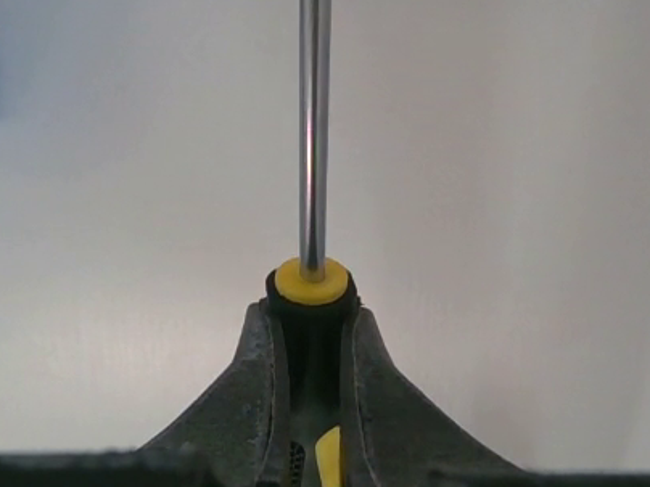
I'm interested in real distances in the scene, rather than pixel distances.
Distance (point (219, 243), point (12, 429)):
17.5 centimetres
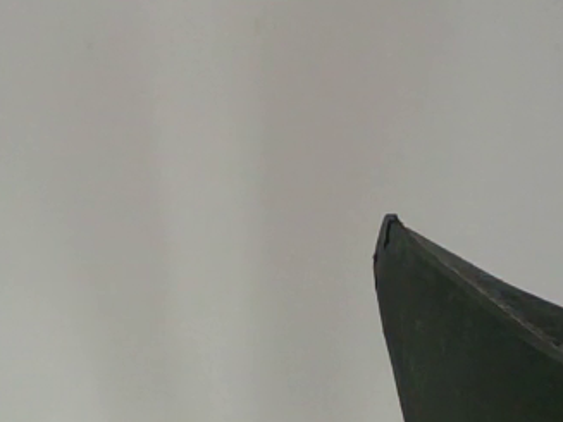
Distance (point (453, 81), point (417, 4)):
5.4 centimetres
